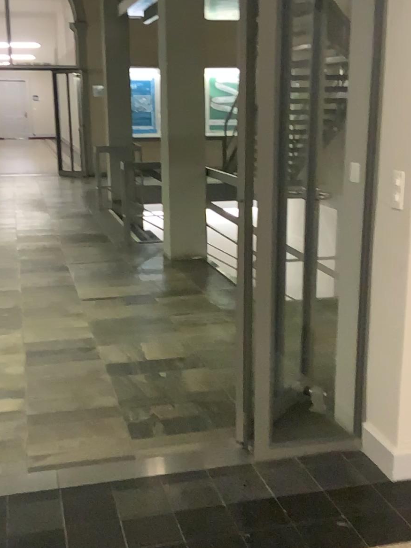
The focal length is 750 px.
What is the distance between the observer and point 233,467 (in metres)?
3.09

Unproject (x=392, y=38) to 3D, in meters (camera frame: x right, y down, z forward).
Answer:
(0.69, -0.87, 2.80)

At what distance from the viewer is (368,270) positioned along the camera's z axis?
3.28 metres

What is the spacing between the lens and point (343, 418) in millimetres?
3510

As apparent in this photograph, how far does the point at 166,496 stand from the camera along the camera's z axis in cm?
288

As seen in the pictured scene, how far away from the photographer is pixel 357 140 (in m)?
3.26

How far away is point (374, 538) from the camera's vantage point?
258 cm

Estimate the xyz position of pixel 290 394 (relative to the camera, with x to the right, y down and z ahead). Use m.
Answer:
(0.42, 0.59, 3.67)

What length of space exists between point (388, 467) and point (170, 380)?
1.43 meters

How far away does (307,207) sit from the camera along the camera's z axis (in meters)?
3.41

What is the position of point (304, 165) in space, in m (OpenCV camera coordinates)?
(0.44, -0.49, 3.37)

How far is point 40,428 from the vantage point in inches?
137

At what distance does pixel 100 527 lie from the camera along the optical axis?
267 centimetres
